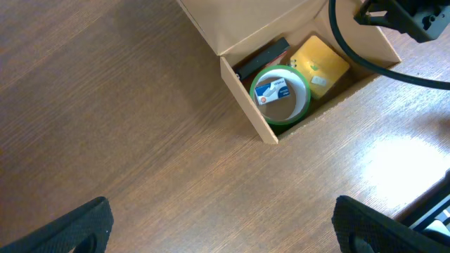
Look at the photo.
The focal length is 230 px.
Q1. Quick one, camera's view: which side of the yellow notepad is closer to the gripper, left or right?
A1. left

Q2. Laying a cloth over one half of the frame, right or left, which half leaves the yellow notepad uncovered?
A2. left

